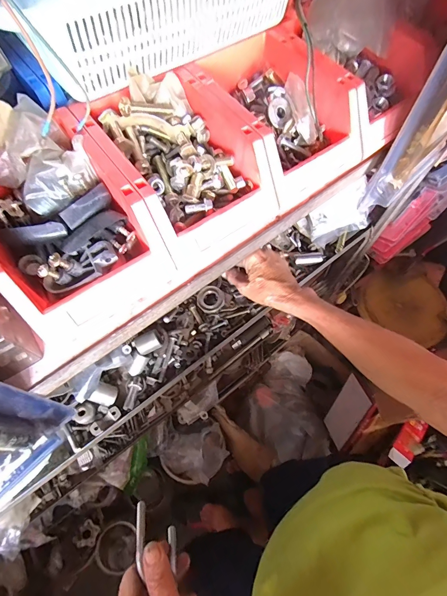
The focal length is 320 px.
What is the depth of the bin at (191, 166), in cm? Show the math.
Edges: (131, 65), (246, 241)
Actual size ≈ 18.2 cm
Size in pixels = √((246 - 131)² + (241 - 65)²) = 210 px
Distance = focal length × actual size / size in pixels = 320 × 18.2 / 210 = 27.7 cm
